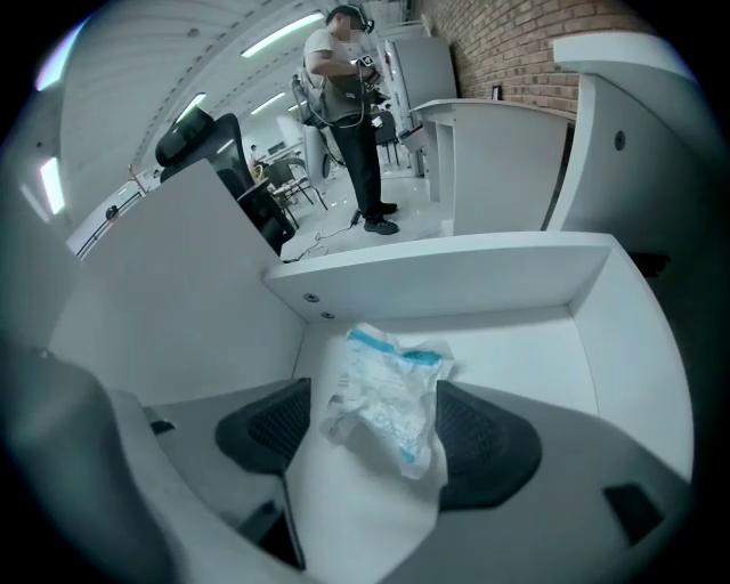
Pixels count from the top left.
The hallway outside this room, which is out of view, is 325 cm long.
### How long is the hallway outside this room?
325 cm

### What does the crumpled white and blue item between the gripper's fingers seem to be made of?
Thin plastic

### Estimate how far from the lens the spot at pixel x=232, y=285 is. Round it.
The estimated depth of the spot at pixel x=232, y=285 from the camera is 11 cm.

### The spot at pixel x=232, y=285 to the open white drawer at x=456, y=274, how far? Round it.
A string stretched from the spot at pixel x=232, y=285 to the open white drawer at x=456, y=274 would measure 16 cm.

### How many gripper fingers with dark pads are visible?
Two

### Camera-to-open white drawer at x=456, y=274 range? Round it.
Seen from the camera, the open white drawer at x=456, y=274 lies at a depth of 10 cm.

### Report the depth value at the spot at pixel x=274, y=373. Round it.
The camera sees the spot at pixel x=274, y=373 at a depth of 15 cm.

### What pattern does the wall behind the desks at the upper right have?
Brick

